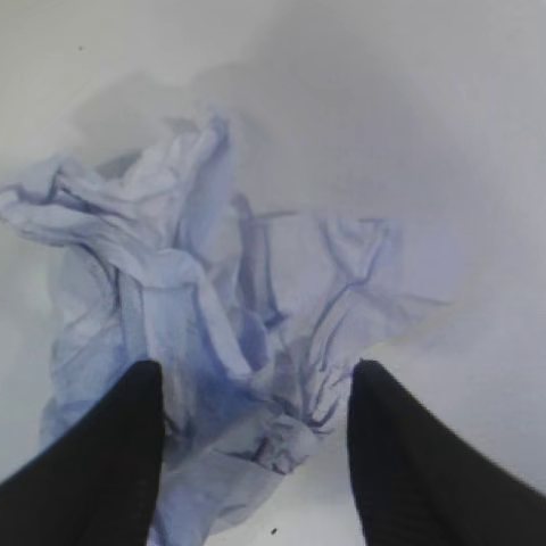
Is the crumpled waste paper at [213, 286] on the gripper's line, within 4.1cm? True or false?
True.

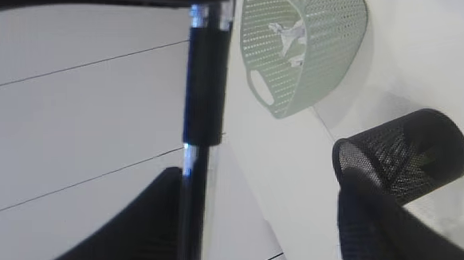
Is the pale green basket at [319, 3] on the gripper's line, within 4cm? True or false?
False.

